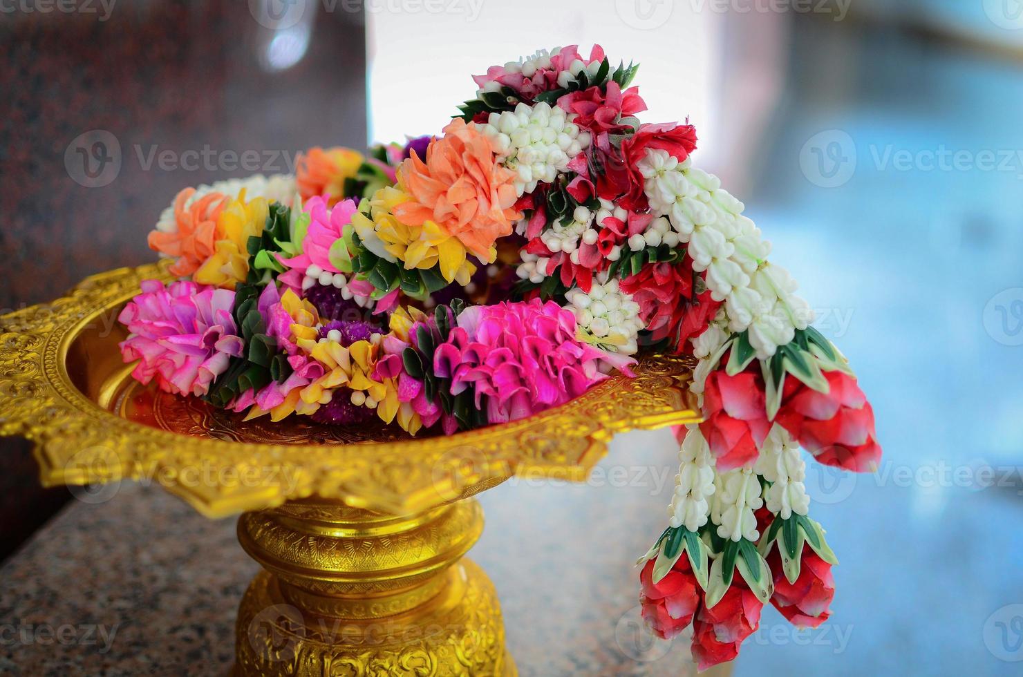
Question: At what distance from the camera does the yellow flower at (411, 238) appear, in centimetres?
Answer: 33.3 centimetres

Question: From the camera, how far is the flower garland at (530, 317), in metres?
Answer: 0.323 metres

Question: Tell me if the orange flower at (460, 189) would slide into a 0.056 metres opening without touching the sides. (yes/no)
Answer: yes

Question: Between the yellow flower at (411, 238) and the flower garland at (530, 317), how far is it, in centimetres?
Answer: 4.7 centimetres

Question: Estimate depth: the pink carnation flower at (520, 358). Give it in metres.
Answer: 0.315 metres

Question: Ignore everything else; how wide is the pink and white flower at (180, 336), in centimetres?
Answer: 4.3 centimetres

